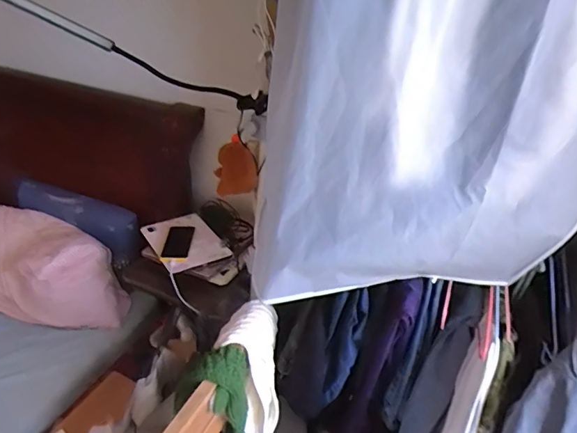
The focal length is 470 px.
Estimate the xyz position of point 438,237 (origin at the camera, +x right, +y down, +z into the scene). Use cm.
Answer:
(20.4, 2.9, 65.5)

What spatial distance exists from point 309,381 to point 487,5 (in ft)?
2.718

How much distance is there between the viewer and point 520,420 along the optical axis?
2.599 ft

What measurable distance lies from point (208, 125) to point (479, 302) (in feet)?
2.955

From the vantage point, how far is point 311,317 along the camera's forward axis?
99.8cm

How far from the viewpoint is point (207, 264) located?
1.264m

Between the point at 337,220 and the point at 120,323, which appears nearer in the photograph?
the point at 337,220

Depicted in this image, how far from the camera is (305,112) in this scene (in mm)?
599

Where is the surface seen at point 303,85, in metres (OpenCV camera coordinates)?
(0.019, -0.165, 0.591)

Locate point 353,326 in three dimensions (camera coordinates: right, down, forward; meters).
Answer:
(0.125, 0.212, 0.908)

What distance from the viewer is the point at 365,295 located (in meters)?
0.864

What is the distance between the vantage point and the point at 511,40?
54.5 cm

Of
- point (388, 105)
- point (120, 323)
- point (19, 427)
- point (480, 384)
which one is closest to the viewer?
point (388, 105)

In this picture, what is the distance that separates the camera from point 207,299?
1.246 metres

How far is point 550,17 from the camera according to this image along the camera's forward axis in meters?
0.523

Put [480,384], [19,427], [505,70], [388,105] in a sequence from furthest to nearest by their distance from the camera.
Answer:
1. [19,427]
2. [480,384]
3. [388,105]
4. [505,70]

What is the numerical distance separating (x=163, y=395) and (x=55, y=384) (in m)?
0.553

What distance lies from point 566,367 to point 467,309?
0.223m

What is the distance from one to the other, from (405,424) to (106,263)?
1010 millimetres

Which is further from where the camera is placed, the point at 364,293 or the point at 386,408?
the point at 386,408

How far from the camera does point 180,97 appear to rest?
5.319 feet

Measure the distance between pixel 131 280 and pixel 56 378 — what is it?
39.2 cm

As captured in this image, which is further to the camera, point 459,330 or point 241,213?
point 241,213
